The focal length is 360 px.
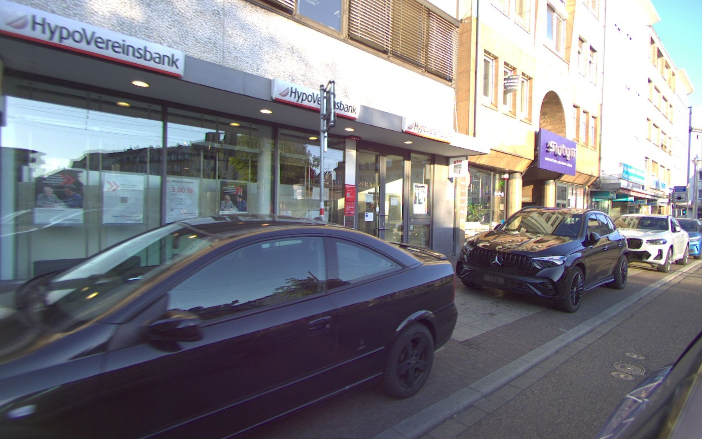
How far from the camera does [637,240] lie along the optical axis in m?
10.3

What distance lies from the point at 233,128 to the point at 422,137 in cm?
445

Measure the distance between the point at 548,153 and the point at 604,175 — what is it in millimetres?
10798

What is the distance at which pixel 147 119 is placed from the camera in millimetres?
7559

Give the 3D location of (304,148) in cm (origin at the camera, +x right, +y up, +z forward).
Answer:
(-123, 189, 1064)

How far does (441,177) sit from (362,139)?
335cm

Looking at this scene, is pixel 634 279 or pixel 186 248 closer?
pixel 186 248

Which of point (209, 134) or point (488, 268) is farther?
point (209, 134)

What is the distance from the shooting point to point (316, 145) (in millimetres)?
10137

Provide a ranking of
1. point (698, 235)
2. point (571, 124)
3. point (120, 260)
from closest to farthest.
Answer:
point (120, 260) < point (698, 235) < point (571, 124)

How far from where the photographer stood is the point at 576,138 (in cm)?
1707

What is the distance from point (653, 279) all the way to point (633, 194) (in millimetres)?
17773

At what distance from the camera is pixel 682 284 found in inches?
315

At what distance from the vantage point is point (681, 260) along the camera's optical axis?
1215 centimetres

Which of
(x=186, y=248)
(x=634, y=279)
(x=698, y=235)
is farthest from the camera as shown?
(x=698, y=235)

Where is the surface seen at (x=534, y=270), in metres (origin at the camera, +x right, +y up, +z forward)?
(2.92, -0.82, 5.63)

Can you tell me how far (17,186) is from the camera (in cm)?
576

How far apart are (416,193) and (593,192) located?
49.5ft

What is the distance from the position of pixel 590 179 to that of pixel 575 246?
55.6 feet

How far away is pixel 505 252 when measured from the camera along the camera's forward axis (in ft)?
19.3

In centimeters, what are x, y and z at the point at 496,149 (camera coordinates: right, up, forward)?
(518, 219, 1250)

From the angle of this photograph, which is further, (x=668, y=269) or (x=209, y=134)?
(x=668, y=269)

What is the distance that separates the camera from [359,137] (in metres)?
8.78
